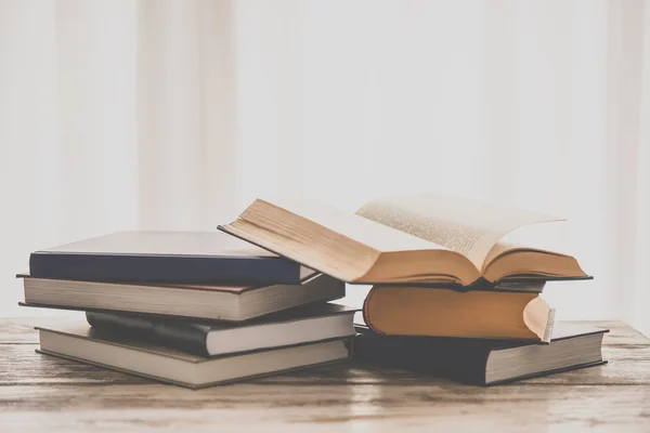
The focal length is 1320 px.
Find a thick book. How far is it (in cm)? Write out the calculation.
Position in the image: (404, 239)
Endpoints: (219, 226), (576, 262)
Span in pixels = sqrt((576 - 219)^2 + (262 - 226)^2) = 359 px
Real span: about 28.3 cm
Distance = focal length * real span / span in pixels = 1320 * 28.3 / 359 = 104.1 cm
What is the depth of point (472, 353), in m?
1.03
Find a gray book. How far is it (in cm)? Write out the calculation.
Position in the image: (233, 333)
Endpoints: (94, 327), (352, 327)
Span in pixels = 352 - 94 = 258 px
Real span: about 20.6 cm
Distance = focal length * real span / span in pixels = 1320 * 20.6 / 258 = 105.4 cm
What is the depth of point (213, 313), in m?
1.03
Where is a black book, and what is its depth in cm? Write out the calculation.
Position in the image: (166, 261)
Endpoints: (29, 257), (313, 272)
Span in pixels = sqrt((313 - 29)^2 + (272 - 257)^2) = 284 px
Real span: about 23.0 cm
Distance = focal length * real span / span in pixels = 1320 * 23.0 / 284 = 106.9 cm
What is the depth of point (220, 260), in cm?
104.3
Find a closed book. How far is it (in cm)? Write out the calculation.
Position in the image: (180, 298)
Endpoints: (26, 296), (342, 296)
Span in pixels = 342 - 26 = 316 px
Real span: about 25.4 cm
Distance = focal length * real span / span in pixels = 1320 * 25.4 / 316 = 106.1 cm
